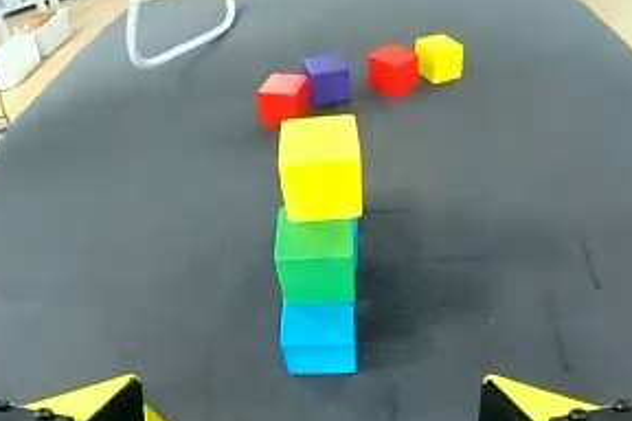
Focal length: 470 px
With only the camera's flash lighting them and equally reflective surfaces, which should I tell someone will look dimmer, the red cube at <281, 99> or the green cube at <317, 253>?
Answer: The red cube
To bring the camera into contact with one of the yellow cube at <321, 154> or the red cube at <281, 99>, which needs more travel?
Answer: The red cube
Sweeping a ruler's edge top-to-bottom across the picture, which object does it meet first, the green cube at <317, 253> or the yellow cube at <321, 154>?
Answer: The yellow cube
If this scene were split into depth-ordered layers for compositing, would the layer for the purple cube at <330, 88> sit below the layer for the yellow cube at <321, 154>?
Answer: Yes
